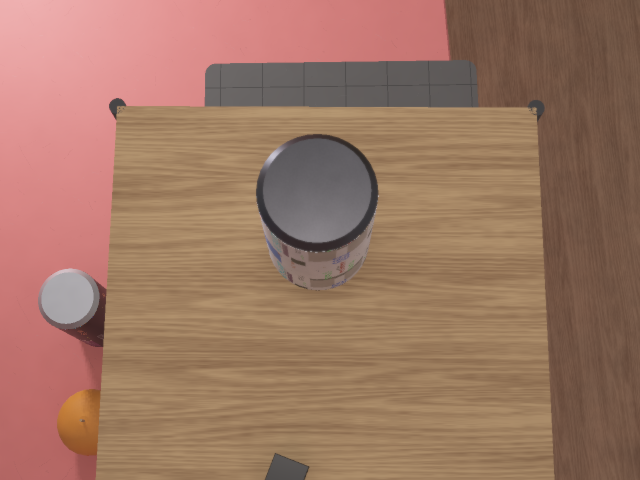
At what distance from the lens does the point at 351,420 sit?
1.997 ft

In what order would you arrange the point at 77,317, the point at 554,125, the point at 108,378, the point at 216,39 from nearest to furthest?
the point at 108,378
the point at 77,317
the point at 216,39
the point at 554,125

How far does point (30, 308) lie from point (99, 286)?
15.2cm

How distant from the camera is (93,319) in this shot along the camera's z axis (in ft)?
2.751

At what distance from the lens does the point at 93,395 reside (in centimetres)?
89.8

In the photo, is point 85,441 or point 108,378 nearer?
point 108,378

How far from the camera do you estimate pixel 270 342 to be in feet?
2.035

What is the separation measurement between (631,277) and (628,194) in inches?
6.36

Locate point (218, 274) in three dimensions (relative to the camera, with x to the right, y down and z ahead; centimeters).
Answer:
(-6.6, 2.3, 63.1)

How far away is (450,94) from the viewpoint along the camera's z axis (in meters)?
1.015

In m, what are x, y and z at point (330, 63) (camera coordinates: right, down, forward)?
(0.011, -0.187, 1.023)

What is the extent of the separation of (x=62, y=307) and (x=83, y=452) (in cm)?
15.2

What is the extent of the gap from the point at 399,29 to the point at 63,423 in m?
0.528

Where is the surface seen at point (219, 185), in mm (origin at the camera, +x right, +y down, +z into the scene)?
(-67, -36, 645)

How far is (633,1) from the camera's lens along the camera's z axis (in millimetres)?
1938

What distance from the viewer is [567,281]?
1.807 m

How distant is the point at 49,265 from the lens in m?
0.974

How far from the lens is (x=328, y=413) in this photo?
0.610m

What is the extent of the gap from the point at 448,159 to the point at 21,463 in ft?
1.769

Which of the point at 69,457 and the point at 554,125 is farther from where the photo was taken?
the point at 554,125

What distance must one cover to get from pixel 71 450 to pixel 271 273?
377 millimetres

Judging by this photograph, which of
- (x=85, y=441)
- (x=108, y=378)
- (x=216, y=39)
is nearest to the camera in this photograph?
(x=108, y=378)

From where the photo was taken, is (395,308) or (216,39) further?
(216,39)
